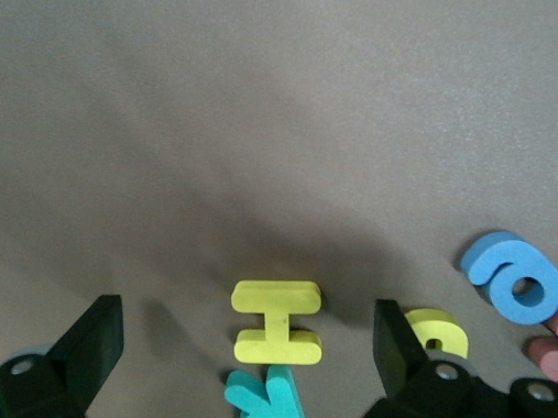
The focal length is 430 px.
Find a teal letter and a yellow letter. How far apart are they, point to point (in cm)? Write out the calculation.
Teal letter: pixel (267, 396), depth ≈ 16.0 cm
Yellow letter: pixel (276, 322), depth ≈ 15.0 cm
Gap in the image plane ≈ 3.2 cm
Depth gap = 16.0 - 15.0 = 1.0 cm
Straight-line distance = √(gap in the image plane² + depth gap²) = √(3.2² + 1.0²) = 3.4 cm
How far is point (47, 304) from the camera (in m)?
0.163
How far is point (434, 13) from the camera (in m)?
0.133
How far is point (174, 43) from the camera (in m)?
0.141
